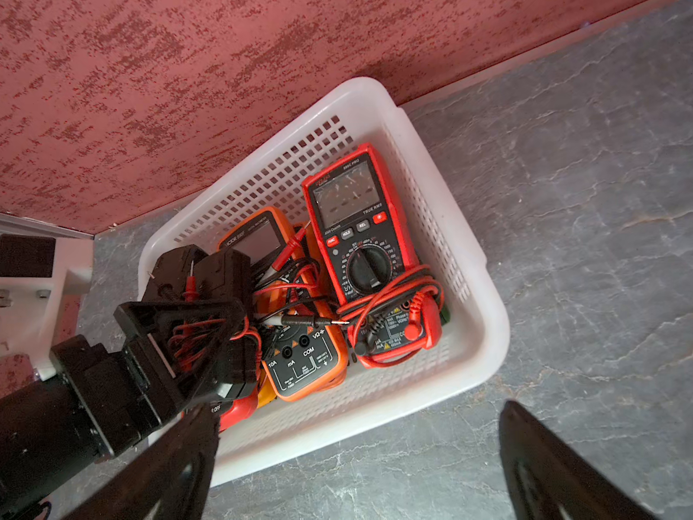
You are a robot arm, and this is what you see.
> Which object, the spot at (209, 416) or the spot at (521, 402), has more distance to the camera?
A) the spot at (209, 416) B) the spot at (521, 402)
B
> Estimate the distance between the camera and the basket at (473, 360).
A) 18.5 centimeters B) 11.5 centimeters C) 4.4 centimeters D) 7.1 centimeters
A
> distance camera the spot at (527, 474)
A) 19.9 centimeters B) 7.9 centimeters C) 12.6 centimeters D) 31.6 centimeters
B
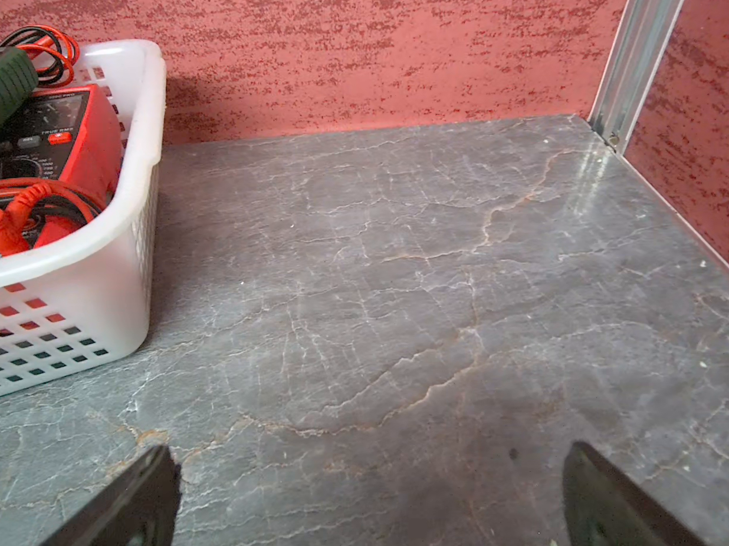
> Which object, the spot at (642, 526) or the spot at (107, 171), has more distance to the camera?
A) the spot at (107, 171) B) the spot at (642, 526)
A
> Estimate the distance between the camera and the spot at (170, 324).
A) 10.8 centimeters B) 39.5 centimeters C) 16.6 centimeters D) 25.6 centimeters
D
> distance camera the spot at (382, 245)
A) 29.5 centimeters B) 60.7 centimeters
A
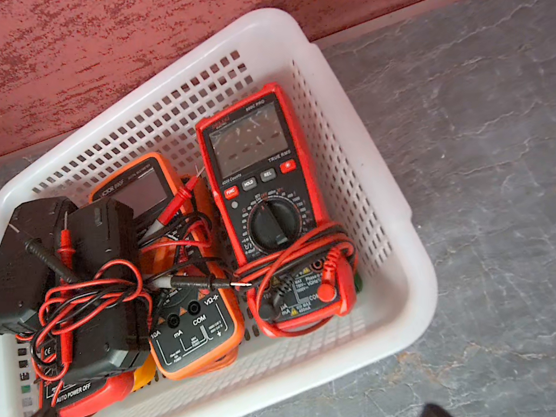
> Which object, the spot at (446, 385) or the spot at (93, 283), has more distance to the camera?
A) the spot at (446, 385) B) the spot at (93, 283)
A
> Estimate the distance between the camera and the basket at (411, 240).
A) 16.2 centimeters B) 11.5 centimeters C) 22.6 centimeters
C
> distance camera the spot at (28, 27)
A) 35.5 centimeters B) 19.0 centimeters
A
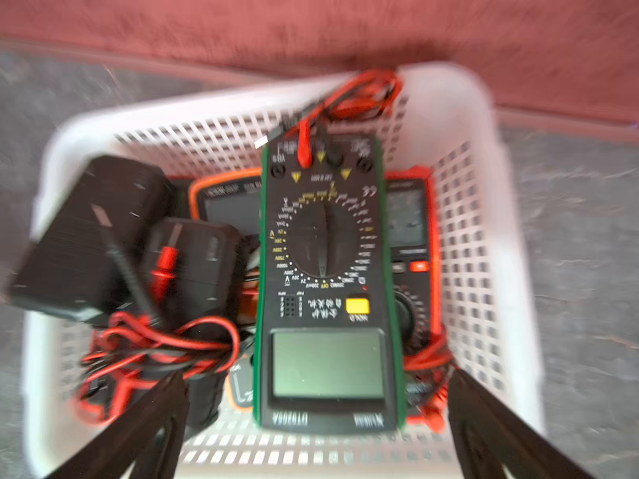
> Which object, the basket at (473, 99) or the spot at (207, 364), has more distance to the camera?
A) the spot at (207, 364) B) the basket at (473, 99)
B
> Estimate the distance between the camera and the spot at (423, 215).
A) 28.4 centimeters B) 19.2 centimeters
B
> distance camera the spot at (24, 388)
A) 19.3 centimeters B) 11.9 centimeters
A
